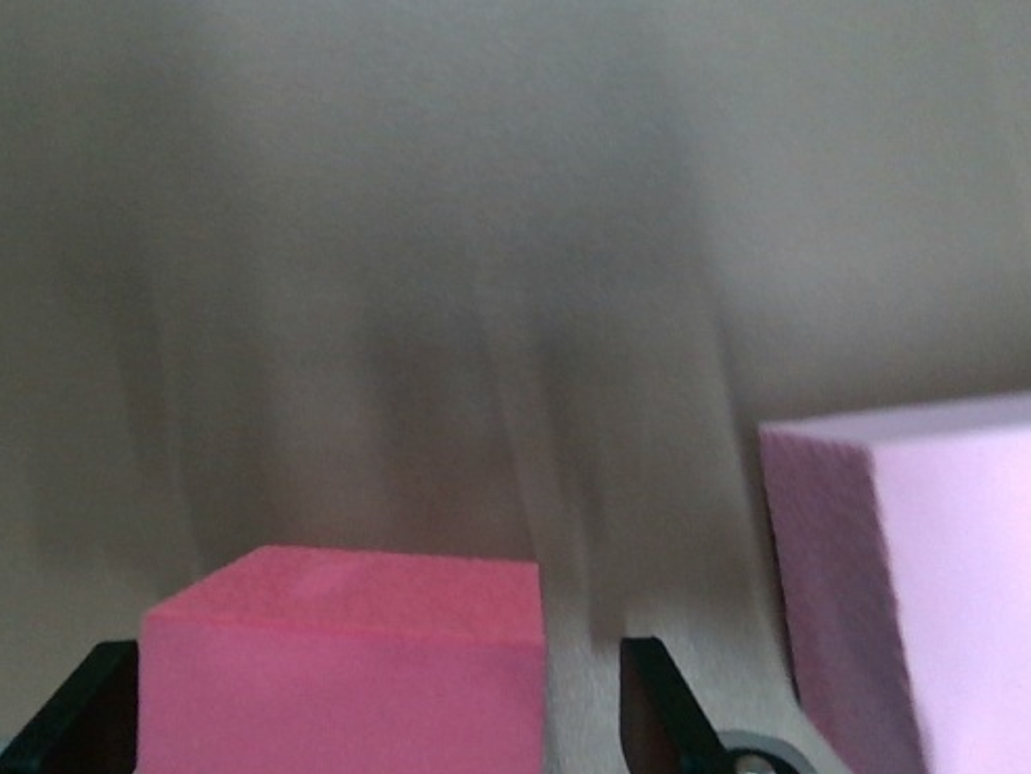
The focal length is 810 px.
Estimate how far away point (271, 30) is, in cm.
18.1
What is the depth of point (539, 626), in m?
0.119
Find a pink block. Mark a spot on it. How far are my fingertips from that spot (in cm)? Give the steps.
Where the fingertips would meet: pixel (383, 651), depth ≈ 16.4 cm
Pink block: pixel (340, 703), depth ≈ 11.2 cm
Forward = object depth - fingertip depth = 11.2 - 16.4 = -5.2 cm
Right of the fingertips ≈ -0.2 cm
Down from the fingertips ≈ -1.2 cm
Straight-line distance = √(forward² + right² + down²) = √((-5.2)² + (-0.2)² + (-1.2)²) = 5.3 cm
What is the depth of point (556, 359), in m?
0.170
